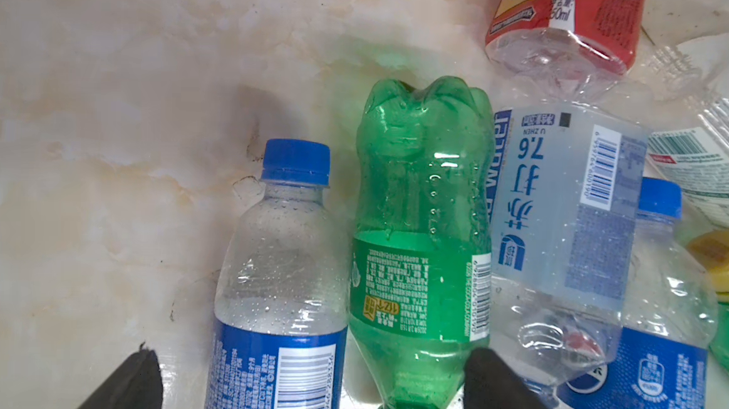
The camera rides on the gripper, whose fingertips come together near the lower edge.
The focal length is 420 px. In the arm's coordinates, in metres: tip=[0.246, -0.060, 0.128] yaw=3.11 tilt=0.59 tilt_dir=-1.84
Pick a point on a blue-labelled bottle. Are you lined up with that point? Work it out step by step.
Blue-labelled bottle: at (271, 333)
Where the gripper would land: (281, 303)
Error right in the image ≈ -0.004 m
Error up in the image ≈ -0.009 m
Image right, in the arm's axes = (cos(yaw), sin(yaw)) = (cos(3.11), sin(3.11)) = (-1.000, 0.032)
Image up, in the arm's axes = (-sin(yaw), cos(yaw)) = (-0.032, -1.000)
Move = error right · image right + error up · image up = -0.004 · (-1.000, 0.032) + (-0.009) · (-0.032, -1.000) = (0.004, 0.009) m
New position = tip + move = (0.246, -0.060) + (0.004, 0.009) = (0.250, -0.051) m
Length of the move = √(0.004² + 0.009²) = 0.010 m
Lined up (within 0.02 m)? 0.010 < 0.02, so yes
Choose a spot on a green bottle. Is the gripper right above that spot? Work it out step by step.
Green bottle: at (415, 236)
Where the gripper would land: (281, 303)
Error right in the image ≈ 0.052 m
Error up in the image ≈ 0.023 m
Image right, in the arm's axes = (cos(yaw), sin(yaw)) = (cos(3.11), sin(3.11)) = (-1.000, 0.032)
Image up, in the arm's axes = (-sin(yaw), cos(yaw)) = (-0.032, -1.000)
Move = error right · image right + error up · image up = 0.052 · (-1.000, 0.032) + 0.023 · (-0.032, -1.000) = (-0.053, -0.021) m
New position = tip + move = (0.246, -0.060) + (-0.053, -0.021) = (0.193, -0.081) m
Length of the move = √((-0.053)² + (-0.021)²) = 0.057 m
Lined up (within 0.02 m)? 0.057 ≥ 0.02, so no
